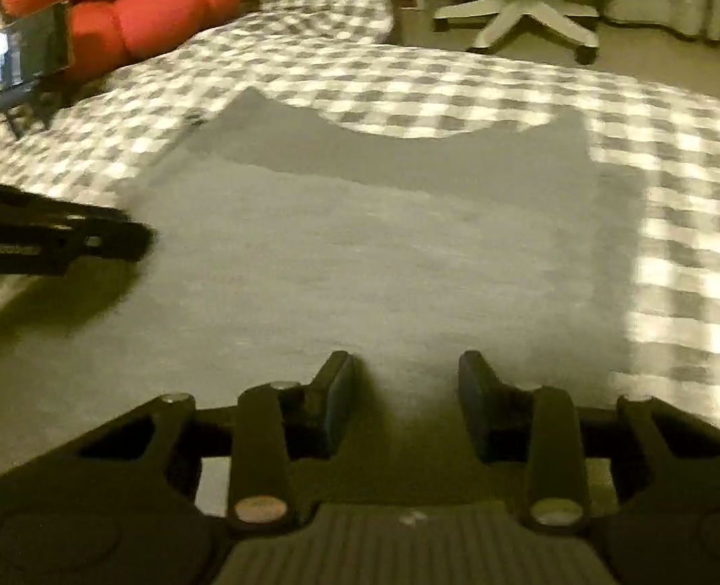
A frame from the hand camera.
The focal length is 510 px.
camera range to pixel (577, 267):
18.5 centimetres
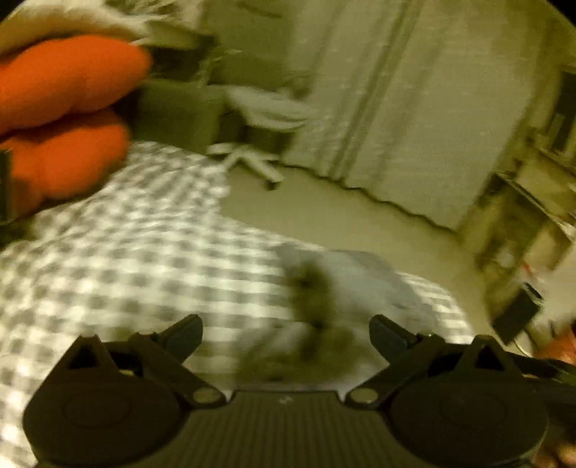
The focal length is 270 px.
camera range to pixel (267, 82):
127.8 centimetres
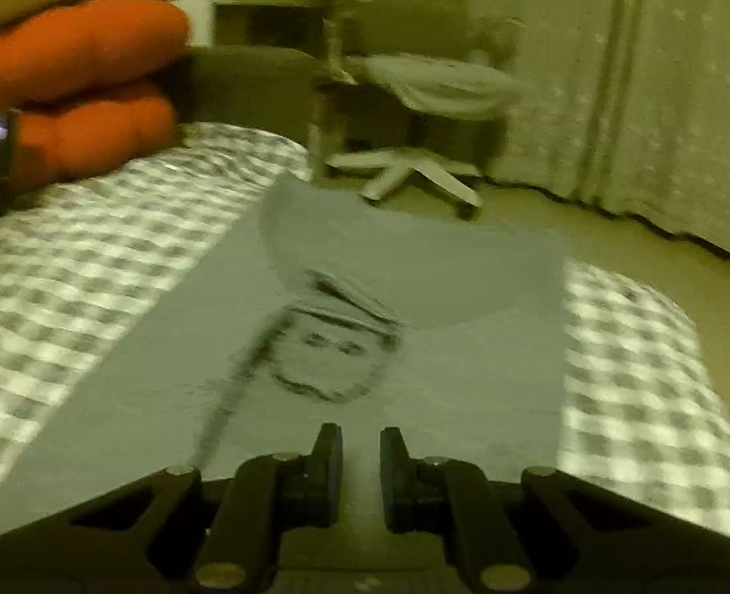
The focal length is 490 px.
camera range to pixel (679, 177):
153.0 centimetres
